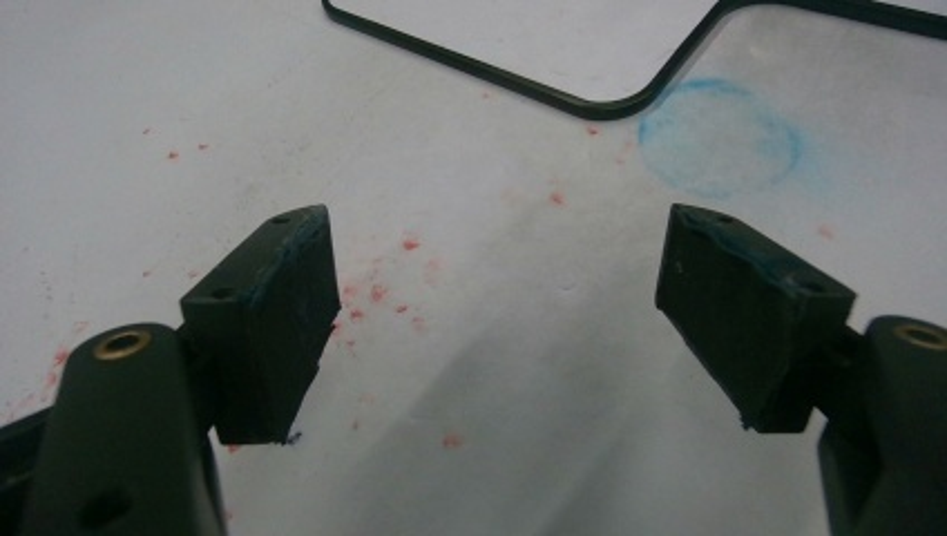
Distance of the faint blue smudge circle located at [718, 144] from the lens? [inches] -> 6 in
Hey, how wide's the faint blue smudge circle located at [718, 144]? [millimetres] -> 43 mm
